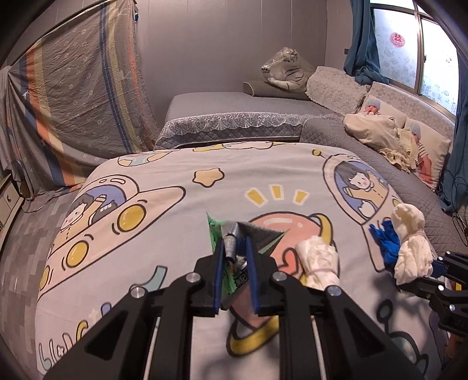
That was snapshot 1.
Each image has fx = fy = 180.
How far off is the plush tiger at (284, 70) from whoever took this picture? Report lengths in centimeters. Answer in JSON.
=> {"answer_cm": 152}
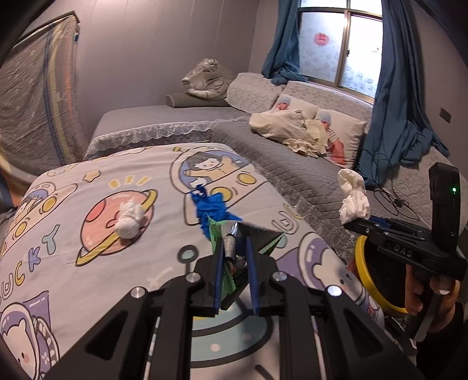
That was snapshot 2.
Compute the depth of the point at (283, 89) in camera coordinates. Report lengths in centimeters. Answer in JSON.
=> {"answer_cm": 147}
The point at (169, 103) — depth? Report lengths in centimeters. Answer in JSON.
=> {"answer_cm": 171}
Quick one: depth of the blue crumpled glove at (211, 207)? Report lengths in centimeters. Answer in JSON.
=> {"answer_cm": 29}
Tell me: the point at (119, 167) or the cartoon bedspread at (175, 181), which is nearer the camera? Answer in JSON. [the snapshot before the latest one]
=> {"answer": "cartoon bedspread at (175, 181)"}
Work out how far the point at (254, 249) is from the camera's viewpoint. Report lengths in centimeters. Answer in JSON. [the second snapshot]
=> {"answer_cm": 10}
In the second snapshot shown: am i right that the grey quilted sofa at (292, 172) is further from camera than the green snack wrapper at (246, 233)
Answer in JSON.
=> {"answer": true}
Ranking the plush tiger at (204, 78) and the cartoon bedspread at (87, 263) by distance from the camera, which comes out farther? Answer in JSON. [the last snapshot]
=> {"answer": "plush tiger"}
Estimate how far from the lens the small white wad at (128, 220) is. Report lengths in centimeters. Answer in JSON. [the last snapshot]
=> {"answer_cm": 24}
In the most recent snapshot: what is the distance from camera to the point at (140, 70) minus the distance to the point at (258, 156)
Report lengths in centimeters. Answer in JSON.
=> {"answer_cm": 42}
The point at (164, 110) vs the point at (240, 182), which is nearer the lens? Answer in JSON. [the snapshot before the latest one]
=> {"answer": "point at (240, 182)"}
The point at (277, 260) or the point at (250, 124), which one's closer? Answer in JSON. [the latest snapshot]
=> {"answer": "point at (277, 260)"}
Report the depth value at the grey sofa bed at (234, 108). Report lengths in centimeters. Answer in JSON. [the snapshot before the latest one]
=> {"answer_cm": 112}
